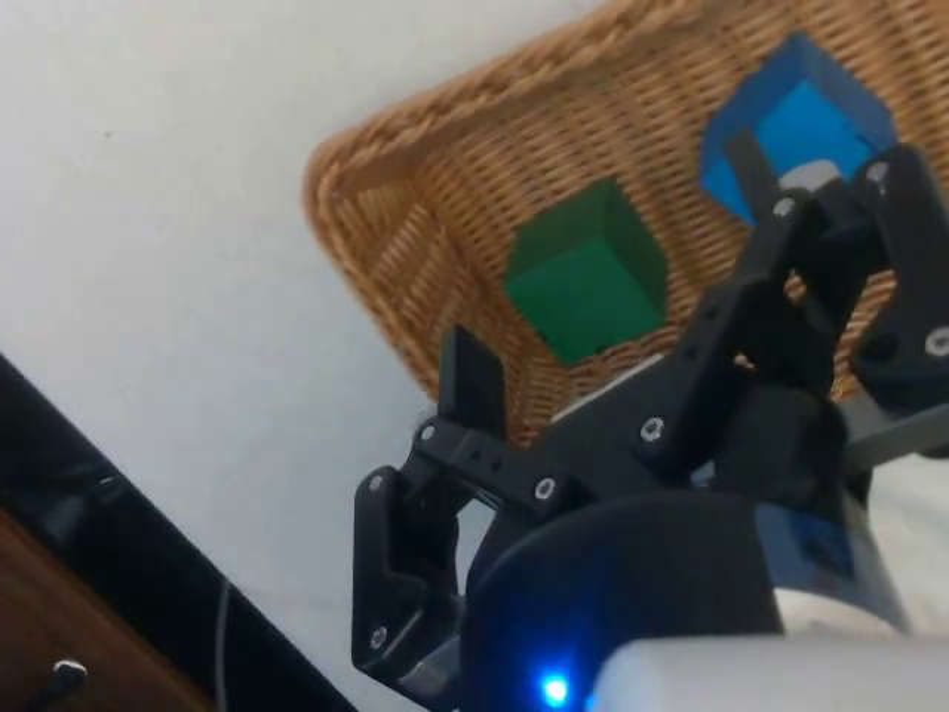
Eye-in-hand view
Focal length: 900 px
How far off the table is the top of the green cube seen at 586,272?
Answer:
Approximately 6.5cm
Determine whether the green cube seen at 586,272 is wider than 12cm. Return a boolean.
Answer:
False
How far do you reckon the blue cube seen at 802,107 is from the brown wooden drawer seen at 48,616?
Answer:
Approximately 77.8cm
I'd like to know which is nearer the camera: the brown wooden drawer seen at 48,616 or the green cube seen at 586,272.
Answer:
The green cube
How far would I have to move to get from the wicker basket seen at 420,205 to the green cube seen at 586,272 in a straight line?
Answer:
Approximately 9.5cm
